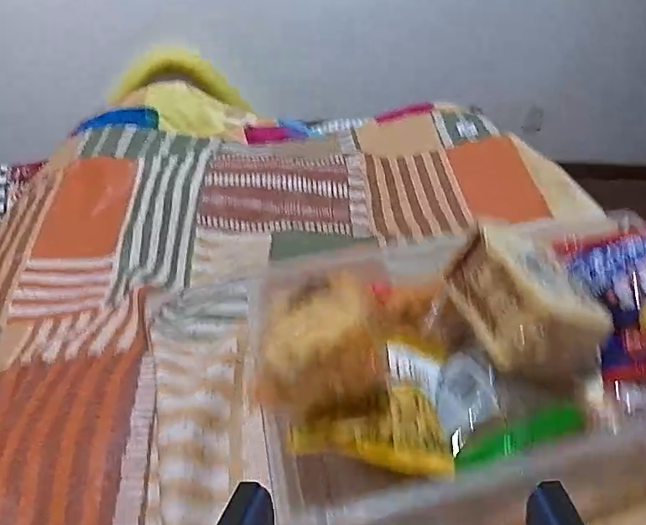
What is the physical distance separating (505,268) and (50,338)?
41.1 cm

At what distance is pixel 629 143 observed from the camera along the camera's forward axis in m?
1.930

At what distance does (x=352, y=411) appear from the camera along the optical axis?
0.199 meters

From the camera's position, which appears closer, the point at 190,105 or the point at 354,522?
the point at 354,522

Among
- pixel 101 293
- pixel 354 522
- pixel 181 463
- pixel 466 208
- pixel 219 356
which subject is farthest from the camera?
pixel 466 208

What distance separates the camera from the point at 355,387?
192mm

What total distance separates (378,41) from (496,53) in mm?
419

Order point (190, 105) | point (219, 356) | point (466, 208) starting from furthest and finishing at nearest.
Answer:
point (190, 105) > point (466, 208) > point (219, 356)

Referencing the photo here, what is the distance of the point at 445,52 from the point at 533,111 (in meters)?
0.438

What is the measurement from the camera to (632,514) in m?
0.196

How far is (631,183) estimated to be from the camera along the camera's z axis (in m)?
1.973

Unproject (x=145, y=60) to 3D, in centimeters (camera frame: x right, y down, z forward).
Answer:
(-53.3, -60.8, 138.5)

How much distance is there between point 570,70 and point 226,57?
121.7 cm

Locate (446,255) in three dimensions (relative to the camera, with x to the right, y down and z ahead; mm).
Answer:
(70, -5, 291)

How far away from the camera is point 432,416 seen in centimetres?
20.5

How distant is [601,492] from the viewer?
0.633 feet

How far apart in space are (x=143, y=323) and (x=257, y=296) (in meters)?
0.183

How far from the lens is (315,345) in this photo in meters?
0.189

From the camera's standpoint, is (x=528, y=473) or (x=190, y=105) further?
(x=190, y=105)

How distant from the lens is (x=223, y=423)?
0.933ft

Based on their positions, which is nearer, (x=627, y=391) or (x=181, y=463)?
(x=627, y=391)

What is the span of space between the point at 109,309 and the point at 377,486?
372 mm

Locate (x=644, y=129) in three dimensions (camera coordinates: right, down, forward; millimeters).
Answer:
(1361, -652, 1900)
